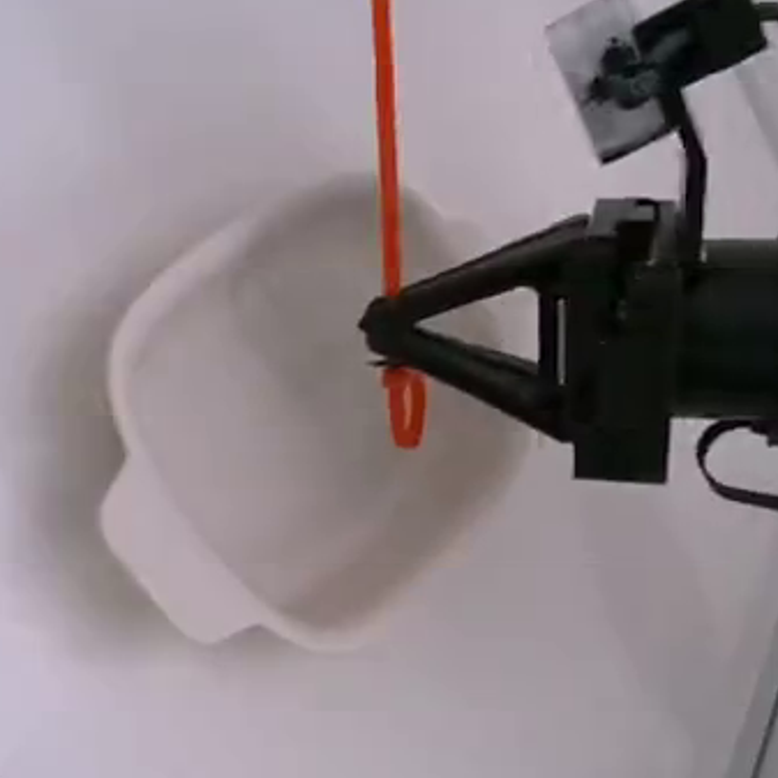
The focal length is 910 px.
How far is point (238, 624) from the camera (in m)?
0.28
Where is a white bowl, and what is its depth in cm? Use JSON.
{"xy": [266, 502], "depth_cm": 34.6}
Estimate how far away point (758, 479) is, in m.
0.66
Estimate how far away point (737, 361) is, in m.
0.26
